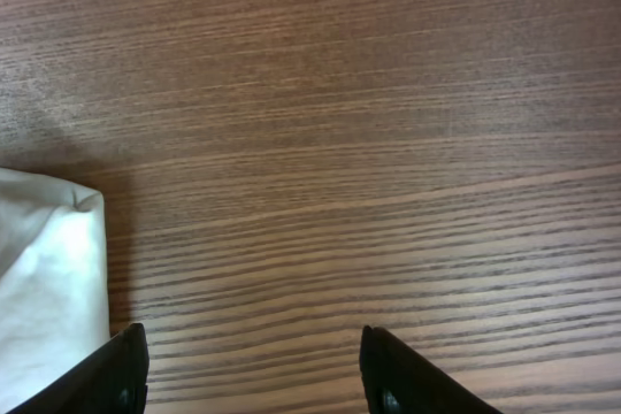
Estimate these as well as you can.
How far left or right of the fingertips is the white fabric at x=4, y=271? Roughly is fine.
=> left: 0.13 meters
How far ahead of the fingertips, along the approach axis, is the white fabric? Roughly is fine.
=> approximately 0.08 meters
